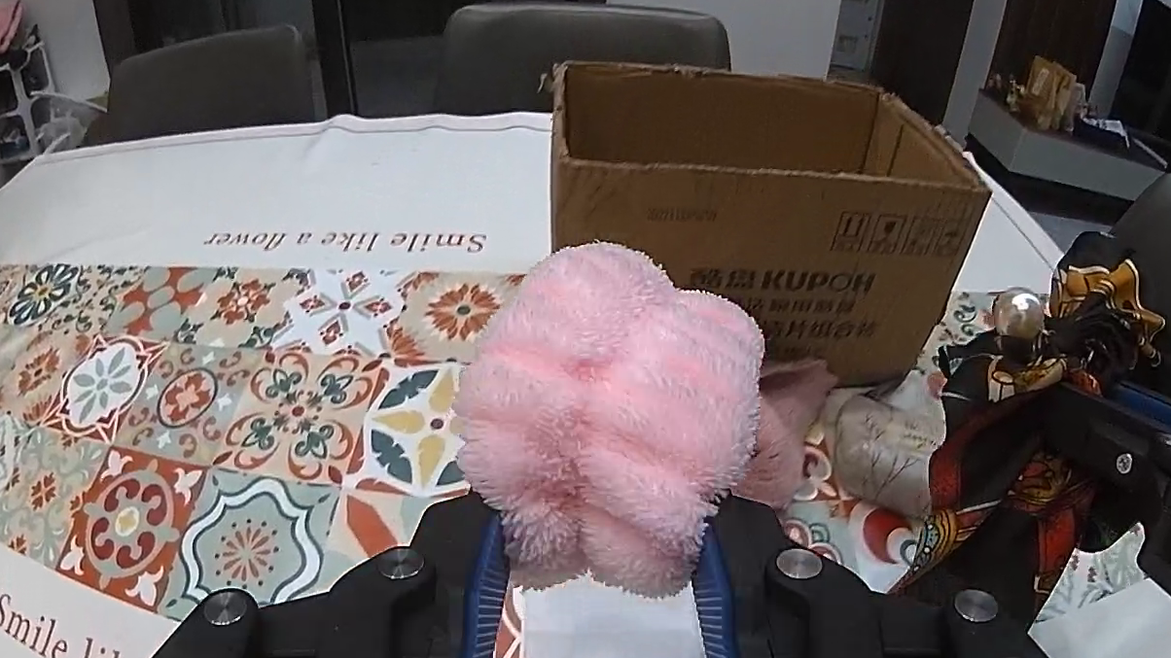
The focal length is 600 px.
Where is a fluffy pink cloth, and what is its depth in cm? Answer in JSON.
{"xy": [611, 409], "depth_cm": 9.3}
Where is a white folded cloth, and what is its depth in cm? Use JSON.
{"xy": [611, 652], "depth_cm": 23.7}
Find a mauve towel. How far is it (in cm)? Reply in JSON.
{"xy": [786, 419], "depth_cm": 30.5}
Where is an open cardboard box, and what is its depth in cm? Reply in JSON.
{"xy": [762, 215], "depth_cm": 27.4}
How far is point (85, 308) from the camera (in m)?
0.391
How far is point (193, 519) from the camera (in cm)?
26.6
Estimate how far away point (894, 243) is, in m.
0.286
